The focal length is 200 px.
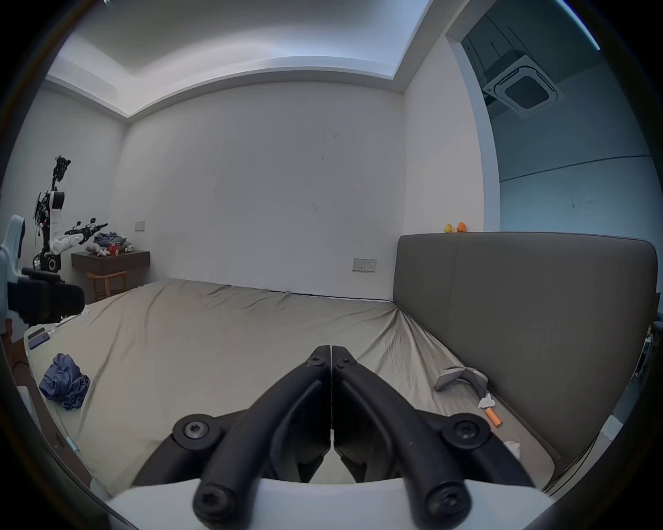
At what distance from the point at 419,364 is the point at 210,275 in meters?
1.572

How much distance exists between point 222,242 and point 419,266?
1.419 m

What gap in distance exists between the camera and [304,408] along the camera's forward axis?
0.206 feet

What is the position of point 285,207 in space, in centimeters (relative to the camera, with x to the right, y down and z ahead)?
(-34.4, -42.5, 138.1)

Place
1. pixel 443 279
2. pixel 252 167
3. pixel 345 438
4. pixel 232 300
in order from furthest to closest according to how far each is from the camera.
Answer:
pixel 252 167, pixel 232 300, pixel 443 279, pixel 345 438

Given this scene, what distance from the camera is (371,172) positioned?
1.369 metres

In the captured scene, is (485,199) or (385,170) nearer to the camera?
(485,199)

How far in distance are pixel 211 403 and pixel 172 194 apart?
1763mm

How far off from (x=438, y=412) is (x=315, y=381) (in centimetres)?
54.1

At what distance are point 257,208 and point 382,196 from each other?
95.0 cm

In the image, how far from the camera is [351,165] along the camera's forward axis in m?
1.357

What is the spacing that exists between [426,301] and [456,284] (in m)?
0.257

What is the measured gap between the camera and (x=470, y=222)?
679 millimetres

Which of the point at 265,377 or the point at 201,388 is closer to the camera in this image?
the point at 201,388

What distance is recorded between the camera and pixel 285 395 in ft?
0.201

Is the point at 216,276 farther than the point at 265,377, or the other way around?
the point at 216,276

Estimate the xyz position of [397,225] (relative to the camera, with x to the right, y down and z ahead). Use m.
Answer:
(0.505, -0.303, 1.426)

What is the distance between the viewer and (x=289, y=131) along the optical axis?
129.9 cm

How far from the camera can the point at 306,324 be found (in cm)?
93.6

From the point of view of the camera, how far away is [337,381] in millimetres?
79

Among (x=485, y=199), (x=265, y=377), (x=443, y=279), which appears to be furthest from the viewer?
(x=443, y=279)

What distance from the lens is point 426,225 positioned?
1.080 meters

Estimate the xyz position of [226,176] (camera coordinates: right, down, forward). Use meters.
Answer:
(-0.845, -0.712, 1.319)
